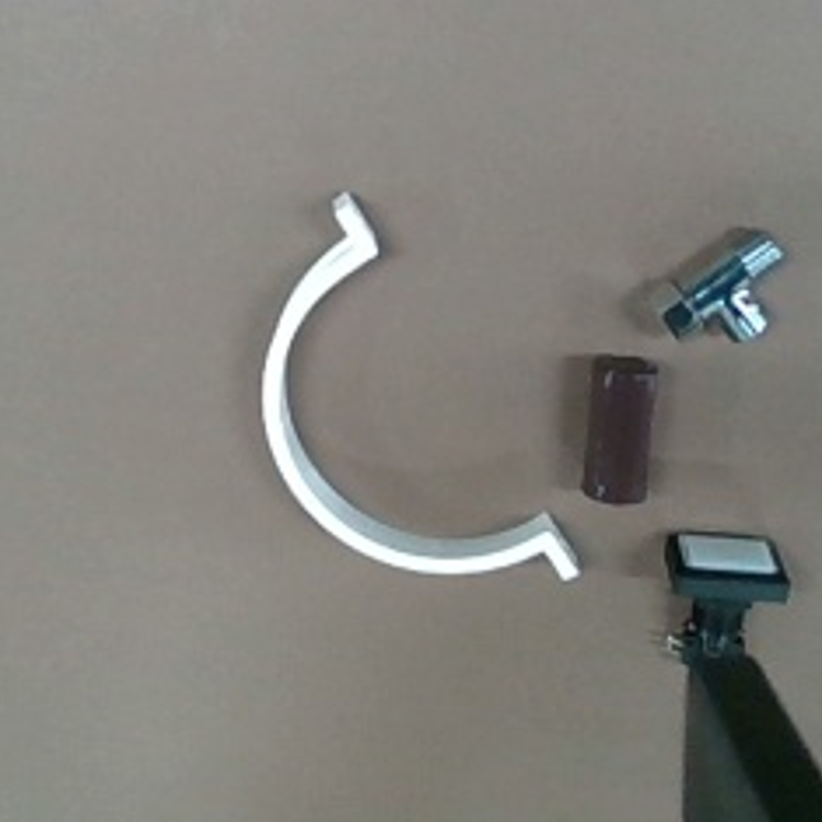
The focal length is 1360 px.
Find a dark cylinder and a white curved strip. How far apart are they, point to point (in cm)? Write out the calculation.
Dark cylinder: at (620, 411), depth: about 59.1 cm
White curved strip: at (442, 554), depth: about 61.5 cm
Gap in the image plane: about 10.3 cm
Depth gap = 61.5 - 59.1 = 2.4 cm
Distance = sqrt(gap in the image plane^2 + depth gap^2) = sqrt(10.3^2 + 2.4^2) = 10.6 cm
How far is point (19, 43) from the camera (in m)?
0.60
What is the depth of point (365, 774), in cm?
65.7
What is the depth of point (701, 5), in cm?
58.2
